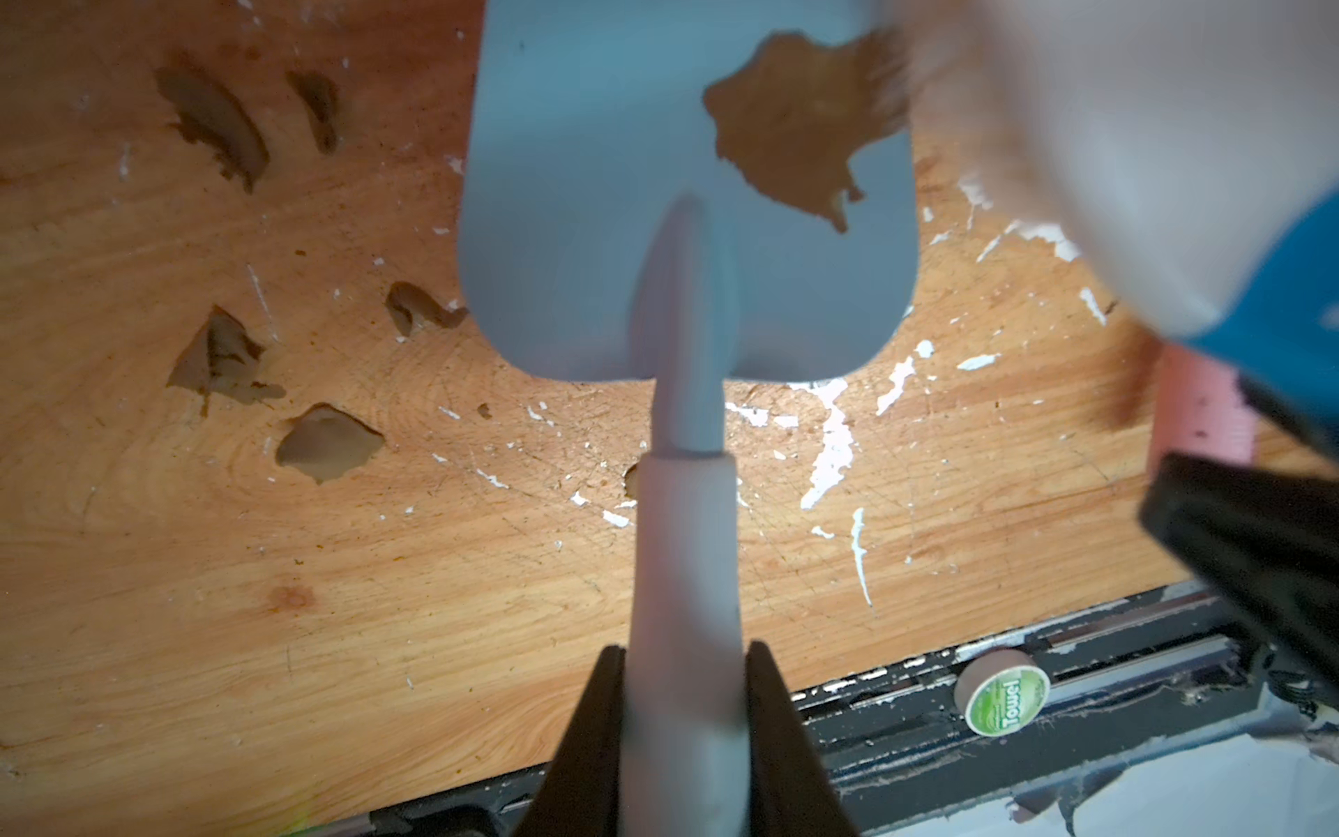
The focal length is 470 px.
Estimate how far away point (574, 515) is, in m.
0.179
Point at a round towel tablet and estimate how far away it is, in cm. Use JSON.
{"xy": [1005, 691], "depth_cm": 23.7}
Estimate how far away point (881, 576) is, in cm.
20.9
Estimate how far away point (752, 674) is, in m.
0.084
